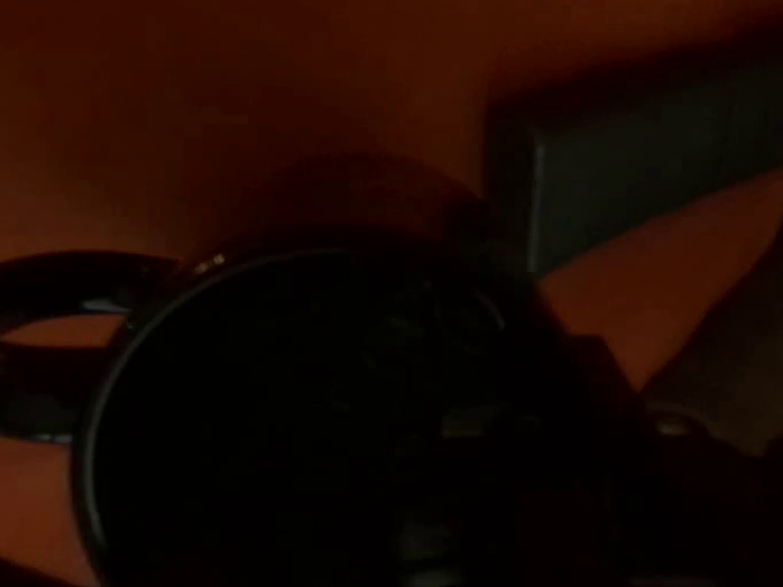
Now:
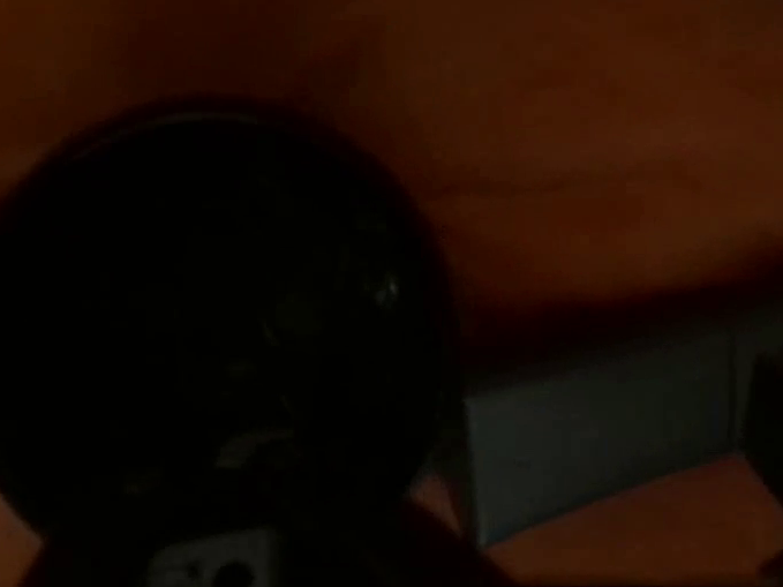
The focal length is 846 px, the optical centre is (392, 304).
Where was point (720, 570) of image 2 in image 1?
[677, 312]
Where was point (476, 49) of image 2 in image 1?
out of view
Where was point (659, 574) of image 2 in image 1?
[627, 314]
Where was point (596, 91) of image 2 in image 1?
out of view
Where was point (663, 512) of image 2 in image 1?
[632, 256]
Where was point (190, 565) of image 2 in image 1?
on the gripper
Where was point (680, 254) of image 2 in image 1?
out of view
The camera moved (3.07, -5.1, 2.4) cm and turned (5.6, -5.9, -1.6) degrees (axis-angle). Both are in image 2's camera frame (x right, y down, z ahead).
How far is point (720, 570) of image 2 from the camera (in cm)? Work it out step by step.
Match in image 1: (677, 312)
Lens distortion: small
Without the rotation = (677, 312) rotated by (-5.6, 5.9, 1.6) degrees = (779, 407)
Shift in y = 407 − 570 = -163 px
Pixels from centre = 407 − 304 = 103 px
Depth = (focal length × move down − pixels from centre × move ahead) ÷ shift = (846 × (-5.1) − 103 × 2.4) ÷ (-163) = (-4314.6 − 247.2) ÷ (-163) = -4561.8 ÷ (-163) = 28.0 cm
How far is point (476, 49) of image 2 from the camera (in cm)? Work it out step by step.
Match in image 1: out of view, so can't triangulate
Depth ≈ 20.7 cm
